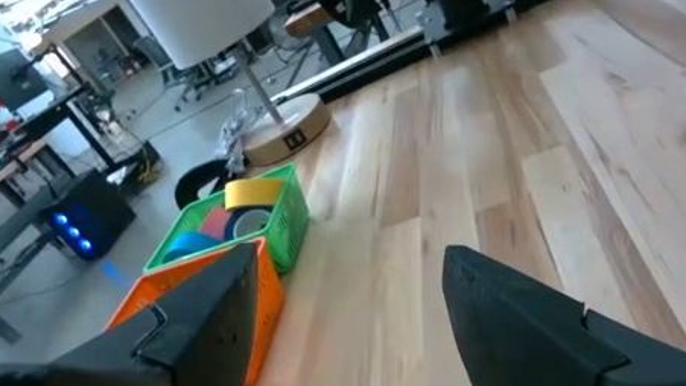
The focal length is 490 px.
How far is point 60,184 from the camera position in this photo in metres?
3.466

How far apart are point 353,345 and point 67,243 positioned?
3516 mm

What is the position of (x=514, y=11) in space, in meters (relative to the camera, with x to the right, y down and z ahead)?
(0.235, -0.250, 0.687)

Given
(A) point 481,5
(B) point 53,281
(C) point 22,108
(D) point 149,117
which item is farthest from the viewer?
(D) point 149,117

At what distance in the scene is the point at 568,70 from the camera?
496 millimetres

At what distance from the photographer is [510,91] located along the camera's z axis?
518mm

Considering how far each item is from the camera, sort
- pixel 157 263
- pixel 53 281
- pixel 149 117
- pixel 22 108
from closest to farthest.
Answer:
pixel 157 263 → pixel 53 281 → pixel 22 108 → pixel 149 117

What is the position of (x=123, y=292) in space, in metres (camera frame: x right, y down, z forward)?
(-1.218, 0.554, 2.664)

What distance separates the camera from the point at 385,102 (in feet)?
2.208

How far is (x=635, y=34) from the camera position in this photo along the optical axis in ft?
1.597

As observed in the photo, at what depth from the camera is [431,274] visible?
0.361m

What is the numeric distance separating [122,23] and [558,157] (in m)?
5.492

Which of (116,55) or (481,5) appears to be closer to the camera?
(481,5)

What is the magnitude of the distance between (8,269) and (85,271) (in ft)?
1.596

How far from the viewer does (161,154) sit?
14.315 feet

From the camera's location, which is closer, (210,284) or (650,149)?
(210,284)

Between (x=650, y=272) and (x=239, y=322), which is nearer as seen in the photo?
(x=239, y=322)

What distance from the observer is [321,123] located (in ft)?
2.313

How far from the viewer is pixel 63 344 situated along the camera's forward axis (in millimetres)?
2528

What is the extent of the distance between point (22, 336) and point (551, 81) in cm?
335.9

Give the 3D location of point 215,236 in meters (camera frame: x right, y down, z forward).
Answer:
(-0.125, 0.042, 0.475)

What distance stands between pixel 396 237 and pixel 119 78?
519.4cm

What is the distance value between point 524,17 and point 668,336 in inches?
20.78
